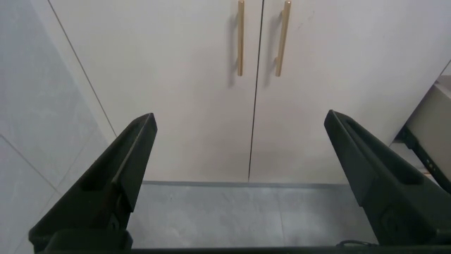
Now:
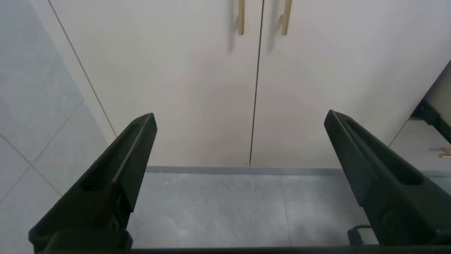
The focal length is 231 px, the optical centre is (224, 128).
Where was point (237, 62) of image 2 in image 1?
[237, 95]
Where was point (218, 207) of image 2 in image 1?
[219, 218]
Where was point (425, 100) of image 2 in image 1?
[407, 126]
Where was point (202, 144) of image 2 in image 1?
[204, 162]
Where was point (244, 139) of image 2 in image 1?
[243, 158]
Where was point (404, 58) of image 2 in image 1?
[387, 93]
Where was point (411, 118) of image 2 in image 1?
[395, 140]
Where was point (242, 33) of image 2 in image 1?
[241, 73]
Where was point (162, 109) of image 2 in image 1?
[168, 133]
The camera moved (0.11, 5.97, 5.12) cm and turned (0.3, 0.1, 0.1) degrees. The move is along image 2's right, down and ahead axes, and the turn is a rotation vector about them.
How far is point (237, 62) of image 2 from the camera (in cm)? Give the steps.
Same point in image 1: (237, 95)
Lens distortion: small
Corrected for the turn = (237, 95) rotated by (-0.3, -0.1, -0.1) degrees = (237, 96)
Parallax in y = 96 - 62 = 34 px
Pixels from centre = 96 - 128 = -32 px
Depth = (focal length * move down - pixels from centre * move ahead) / parallax = (231 * 5.97 - (-32) * 5.12) / 34 = (1379.07 - (-163.84)) / 34 = 1542.91 / 34 = 45.4 cm
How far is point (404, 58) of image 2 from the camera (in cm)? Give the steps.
Same point in image 1: (387, 93)
Lens distortion: small
Corrected for the turn = (387, 93) rotated by (-0.3, -0.1, -0.1) degrees = (386, 94)
Parallax in y = 94 - 58 = 36 px
Pixels from centre = 94 - 128 = -34 px
Depth = (focal length * move down - pixels from centre * move ahead) / parallax = (231 * 5.97 - (-34) * 5.12) / 36 = (1379.07 - (-174.08)) / 36 = 1553.15 / 36 = 43.1 cm
